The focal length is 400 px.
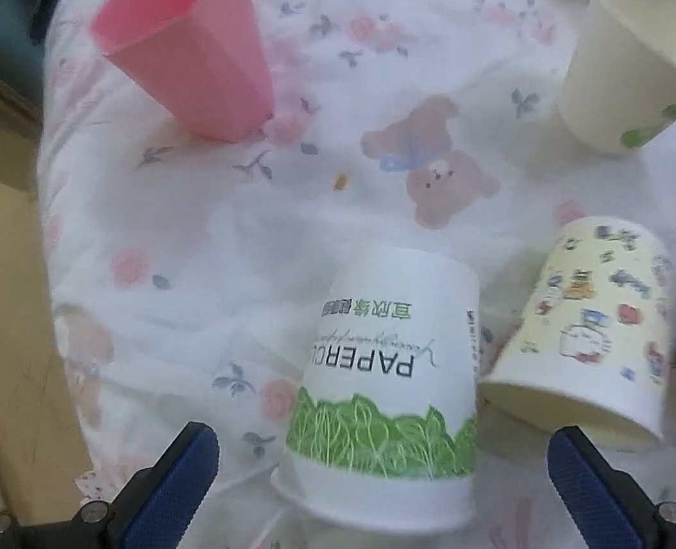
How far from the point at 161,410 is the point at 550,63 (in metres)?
0.265

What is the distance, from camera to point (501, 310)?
0.155 meters

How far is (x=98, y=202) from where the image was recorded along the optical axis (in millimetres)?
181

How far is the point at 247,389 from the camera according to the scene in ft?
0.530

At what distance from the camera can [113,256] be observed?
175mm

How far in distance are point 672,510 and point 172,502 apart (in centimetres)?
11.7

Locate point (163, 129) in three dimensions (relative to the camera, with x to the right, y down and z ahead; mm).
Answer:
(-96, -80, 192)

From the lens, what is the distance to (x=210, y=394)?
0.161 meters

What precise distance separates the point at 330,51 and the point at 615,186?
6.38 inches

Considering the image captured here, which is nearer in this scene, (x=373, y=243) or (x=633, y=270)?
(x=633, y=270)

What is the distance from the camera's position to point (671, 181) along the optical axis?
151 mm

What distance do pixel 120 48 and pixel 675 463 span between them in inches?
11.98

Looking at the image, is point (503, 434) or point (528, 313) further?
point (503, 434)

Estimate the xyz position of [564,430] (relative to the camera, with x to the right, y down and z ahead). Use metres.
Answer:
(0.063, 0.043, 0.091)

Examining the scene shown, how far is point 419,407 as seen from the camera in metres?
0.101

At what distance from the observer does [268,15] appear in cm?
20.0

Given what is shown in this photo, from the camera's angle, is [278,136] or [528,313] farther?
[278,136]
